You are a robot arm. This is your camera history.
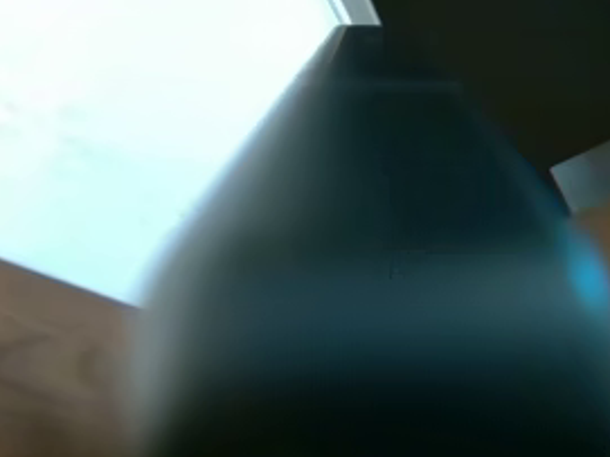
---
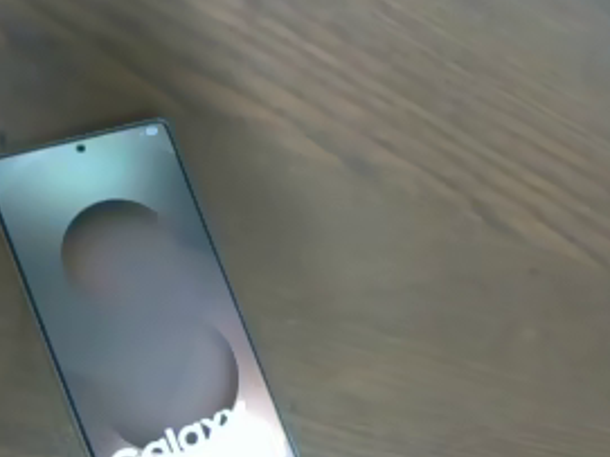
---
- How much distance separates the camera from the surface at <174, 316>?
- The surface at <174, 316> sits about 31.0 centimeters away.
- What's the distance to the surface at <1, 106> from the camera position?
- Roughly 30.6 centimeters from the viewpoint.
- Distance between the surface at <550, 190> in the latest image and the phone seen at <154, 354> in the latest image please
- Roughly 25.6 centimeters.
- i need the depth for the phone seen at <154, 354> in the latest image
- It's 30.5 centimeters away.
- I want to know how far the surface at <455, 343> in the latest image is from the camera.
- It's 37.3 centimeters away.
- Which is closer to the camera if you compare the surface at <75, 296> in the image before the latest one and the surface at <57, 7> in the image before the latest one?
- The surface at <57, 7> in the image before the latest one.
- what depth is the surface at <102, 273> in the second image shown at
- 29.9 centimeters, roughly.
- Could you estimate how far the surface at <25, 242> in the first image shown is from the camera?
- Its depth is about 66.3 centimeters.
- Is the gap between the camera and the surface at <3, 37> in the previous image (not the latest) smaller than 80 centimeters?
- Yes.
